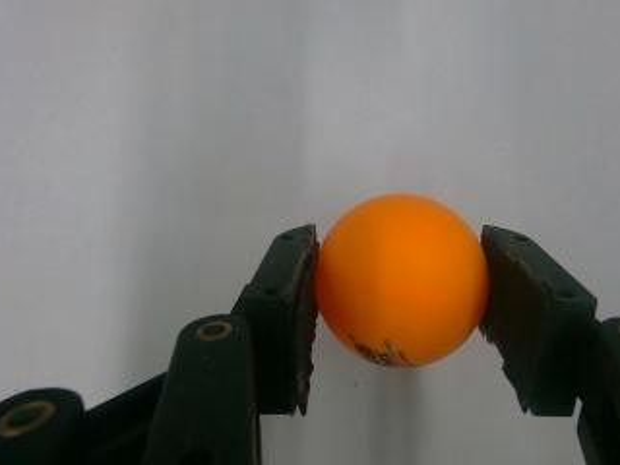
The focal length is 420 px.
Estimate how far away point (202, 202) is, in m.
0.171
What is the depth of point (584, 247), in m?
0.157
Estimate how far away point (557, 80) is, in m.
0.166
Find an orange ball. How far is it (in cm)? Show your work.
Pixel: (400, 276)
Edge pixels: (316, 279), (487, 279)
Size in the image = 487 − 316 = 171 px
Real size ≈ 3.4 cm
Depth = focal length × real size ÷ size in the image = 420 × 3.4 ÷ 171 = 8.4 cm
